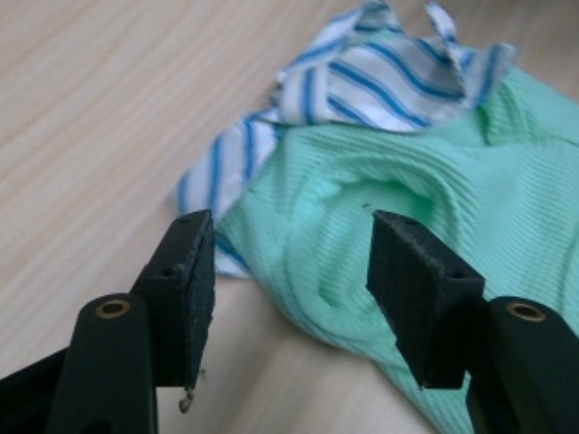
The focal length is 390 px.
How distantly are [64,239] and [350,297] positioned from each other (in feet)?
0.38

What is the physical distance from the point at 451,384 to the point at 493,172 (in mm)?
105

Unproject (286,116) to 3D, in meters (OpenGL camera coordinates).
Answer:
(-0.001, 0.039, -0.155)

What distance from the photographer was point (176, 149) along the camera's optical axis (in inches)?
6.90

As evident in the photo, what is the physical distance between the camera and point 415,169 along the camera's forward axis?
0.15 meters

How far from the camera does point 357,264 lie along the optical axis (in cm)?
14.9

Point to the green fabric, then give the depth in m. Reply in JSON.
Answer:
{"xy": [529, 181], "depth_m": 0.164}

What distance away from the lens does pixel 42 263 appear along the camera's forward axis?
14.8 centimetres

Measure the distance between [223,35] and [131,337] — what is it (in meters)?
0.19

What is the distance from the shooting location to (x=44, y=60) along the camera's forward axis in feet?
0.62

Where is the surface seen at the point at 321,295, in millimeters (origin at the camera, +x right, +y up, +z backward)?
(11, -29, -146)

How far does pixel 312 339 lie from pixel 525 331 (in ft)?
0.30

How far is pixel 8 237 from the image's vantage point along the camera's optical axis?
0.495 feet

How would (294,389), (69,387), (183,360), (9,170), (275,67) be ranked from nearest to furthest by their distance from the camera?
(69,387) < (183,360) < (294,389) < (9,170) < (275,67)

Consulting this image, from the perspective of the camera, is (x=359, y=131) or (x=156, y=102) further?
(x=156, y=102)

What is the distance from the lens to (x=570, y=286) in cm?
14.9

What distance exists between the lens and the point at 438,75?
0.16 m
